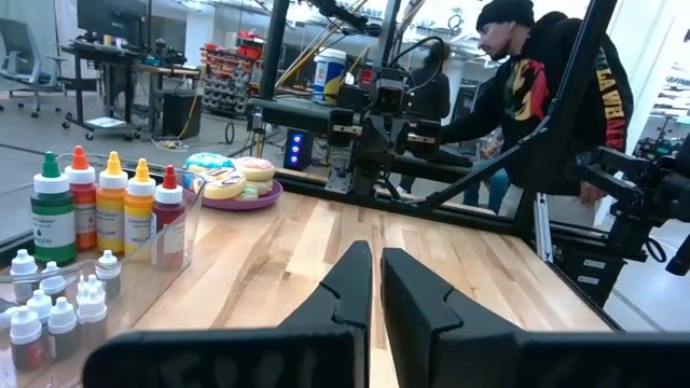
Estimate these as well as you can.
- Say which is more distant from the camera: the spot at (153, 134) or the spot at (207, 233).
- The spot at (153, 134).
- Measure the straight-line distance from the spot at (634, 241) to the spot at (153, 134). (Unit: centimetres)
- 317.7 cm.
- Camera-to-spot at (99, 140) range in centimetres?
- 259.9 cm.
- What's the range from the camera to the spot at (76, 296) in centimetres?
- 24.8 cm.
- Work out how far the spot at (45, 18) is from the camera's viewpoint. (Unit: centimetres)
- 278.9 cm.
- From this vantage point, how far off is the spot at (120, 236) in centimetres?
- 36.6 cm.
